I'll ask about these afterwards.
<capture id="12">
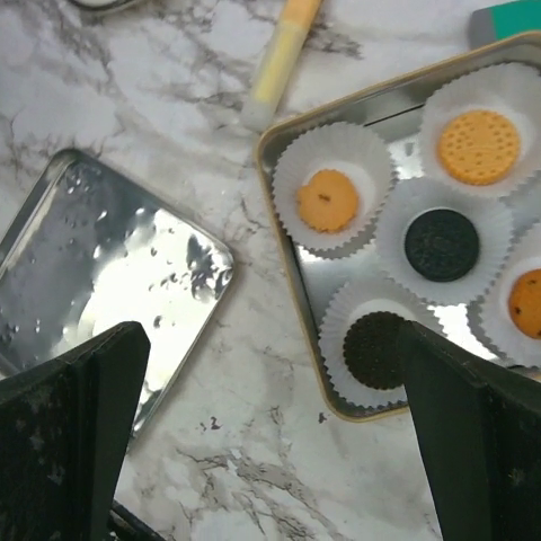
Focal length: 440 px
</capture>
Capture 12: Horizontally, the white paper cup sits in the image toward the right.
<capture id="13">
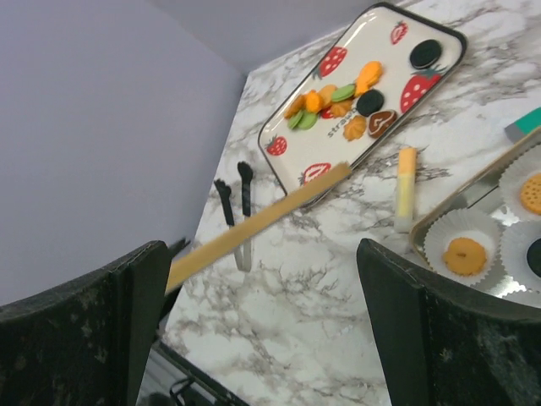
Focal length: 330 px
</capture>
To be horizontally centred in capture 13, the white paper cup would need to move left.
